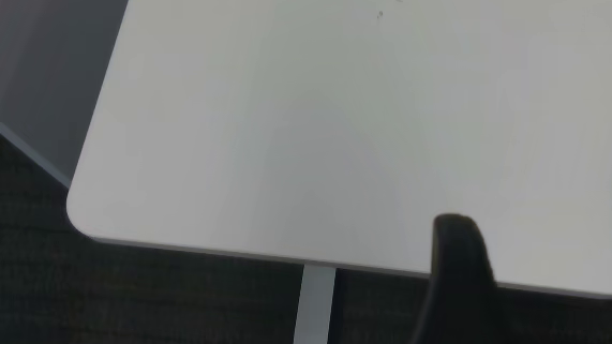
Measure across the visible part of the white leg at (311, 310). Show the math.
True size ≈ 6.3 cm
Opposite edges: (298, 309), (330, 313)
Size in pixels = √((330 - 298)² + (313 - 309)²) = 32 px
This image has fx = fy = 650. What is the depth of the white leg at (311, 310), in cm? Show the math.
Depth = focal length · true size / size in pixels = 650 · 6.3 / 32 = 128.0 cm
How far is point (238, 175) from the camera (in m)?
0.519
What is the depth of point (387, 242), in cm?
48.9
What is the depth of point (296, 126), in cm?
53.5
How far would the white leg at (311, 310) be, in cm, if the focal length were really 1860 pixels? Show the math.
Depth = focal length · true size / size in pixels = 1860 · 6.3 / 32 = 366.2 cm
